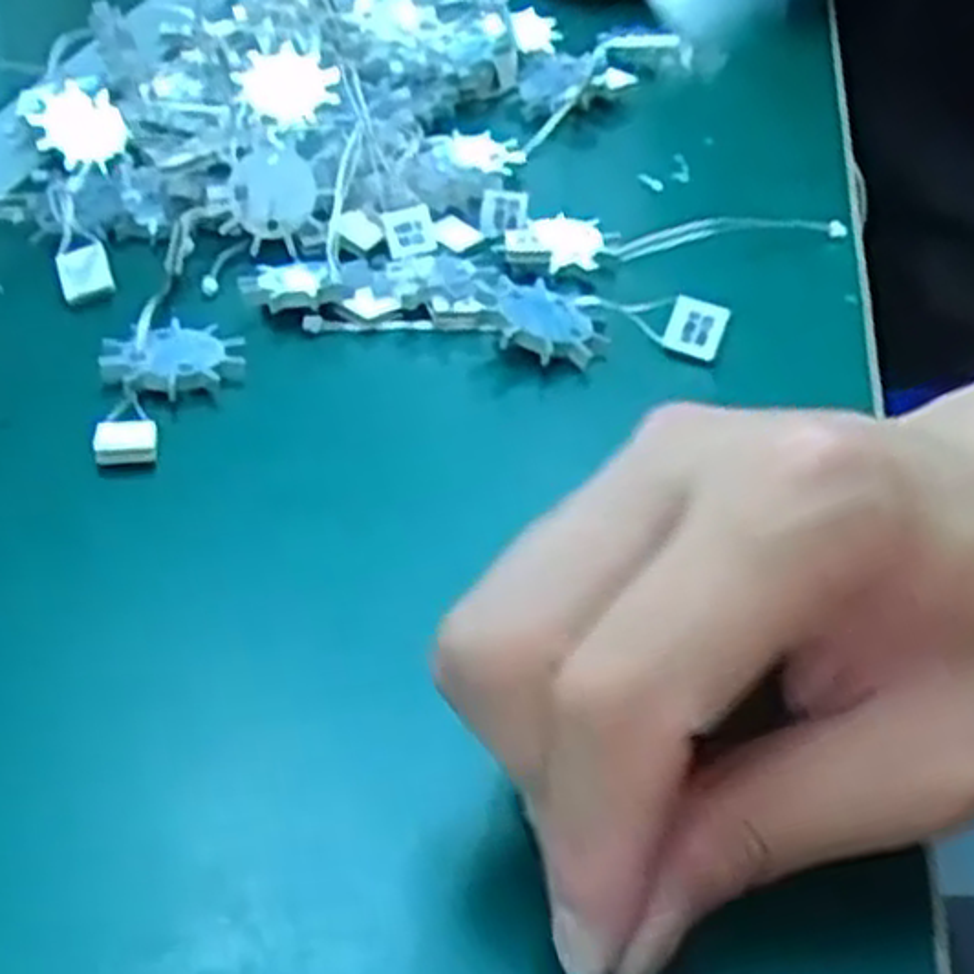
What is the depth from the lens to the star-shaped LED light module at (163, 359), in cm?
36.3
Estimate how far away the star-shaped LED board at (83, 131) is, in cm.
46.8
